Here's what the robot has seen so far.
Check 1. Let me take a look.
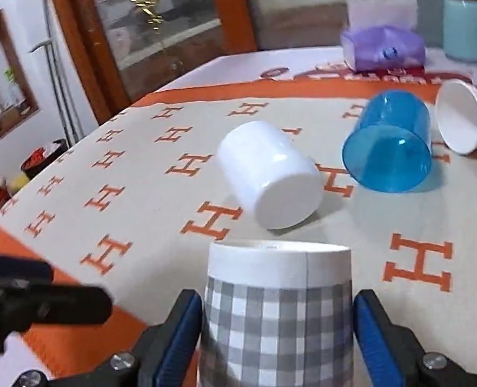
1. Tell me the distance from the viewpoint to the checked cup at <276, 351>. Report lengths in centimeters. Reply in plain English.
It's roughly 9.2 centimeters from the lens.
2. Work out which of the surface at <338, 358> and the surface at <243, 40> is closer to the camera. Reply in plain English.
It's the surface at <338, 358>.
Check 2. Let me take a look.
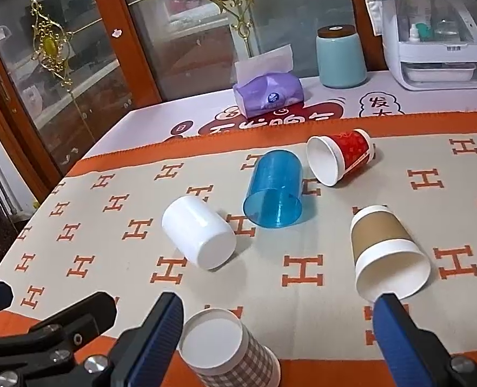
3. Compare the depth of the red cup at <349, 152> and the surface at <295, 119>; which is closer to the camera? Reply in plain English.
The red cup at <349, 152> is in front.
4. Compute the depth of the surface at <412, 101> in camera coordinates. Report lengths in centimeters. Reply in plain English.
Roughly 58.8 centimeters from the viewpoint.
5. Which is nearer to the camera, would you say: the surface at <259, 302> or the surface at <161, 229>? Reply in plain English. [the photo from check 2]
The nearer one is the surface at <259, 302>.
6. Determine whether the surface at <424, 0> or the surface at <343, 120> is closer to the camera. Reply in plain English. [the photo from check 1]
Going with the surface at <343, 120>.
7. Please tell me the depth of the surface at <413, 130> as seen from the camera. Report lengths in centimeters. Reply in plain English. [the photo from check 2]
I'd estimate 50.2 centimeters.
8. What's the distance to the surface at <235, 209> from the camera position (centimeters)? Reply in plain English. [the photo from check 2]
Estimated at 47.6 centimeters.
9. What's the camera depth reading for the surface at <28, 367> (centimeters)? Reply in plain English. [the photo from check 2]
It's 8.8 centimeters away.
